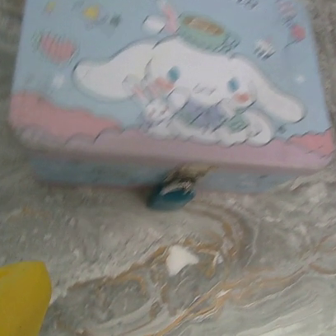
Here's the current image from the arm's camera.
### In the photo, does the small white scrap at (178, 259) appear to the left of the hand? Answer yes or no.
Yes.

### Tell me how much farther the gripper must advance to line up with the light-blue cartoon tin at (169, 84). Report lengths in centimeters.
Approximately 9.7 cm.

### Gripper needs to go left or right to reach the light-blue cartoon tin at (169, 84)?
Left.

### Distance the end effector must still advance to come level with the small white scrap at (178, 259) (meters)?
Approximately 0.095 m.

